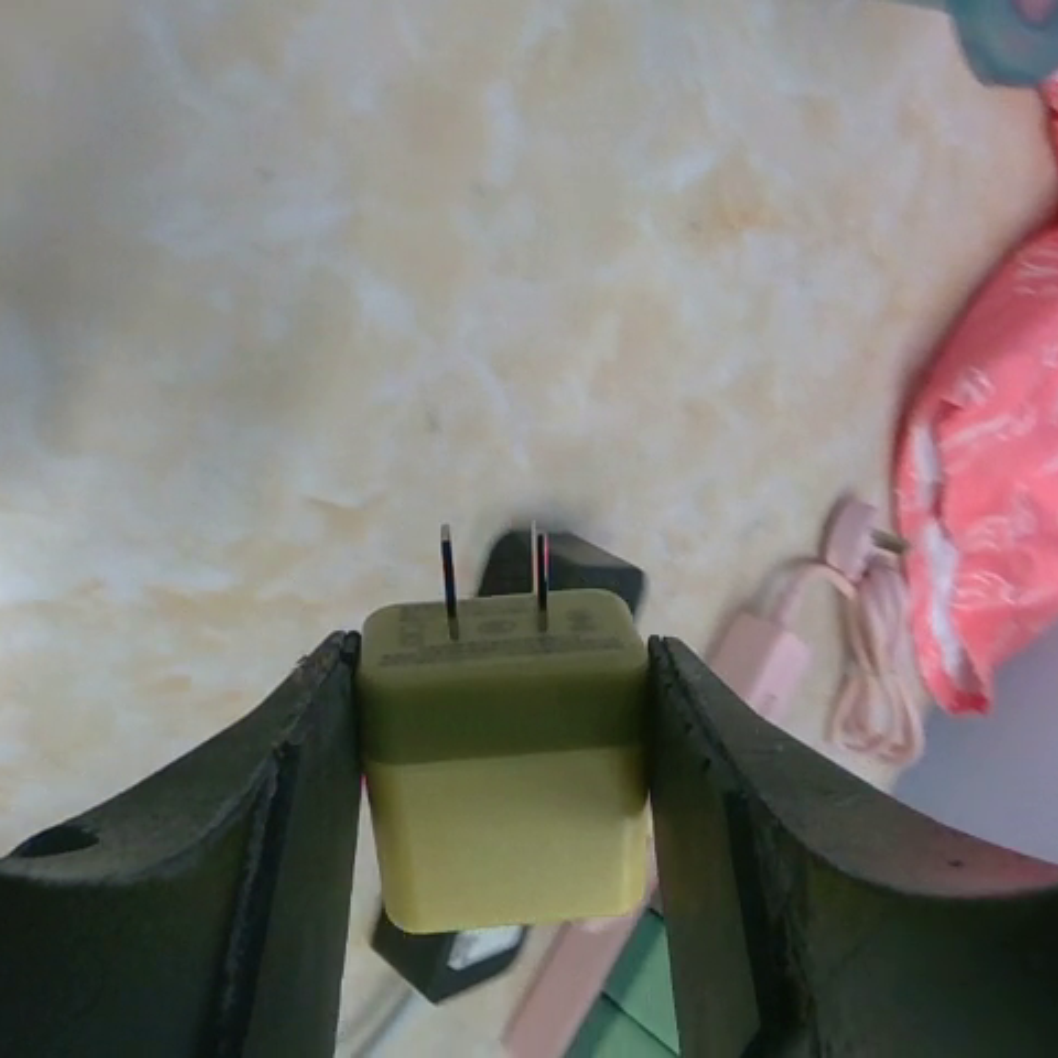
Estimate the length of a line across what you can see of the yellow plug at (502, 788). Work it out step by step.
Physical span ≈ 4.8 cm
Opposite edges: (502, 598), (502, 924)
Apparent span = 924 - 598 = 326 px
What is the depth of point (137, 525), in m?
0.212
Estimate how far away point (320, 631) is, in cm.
26.3
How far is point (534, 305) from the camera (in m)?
0.278
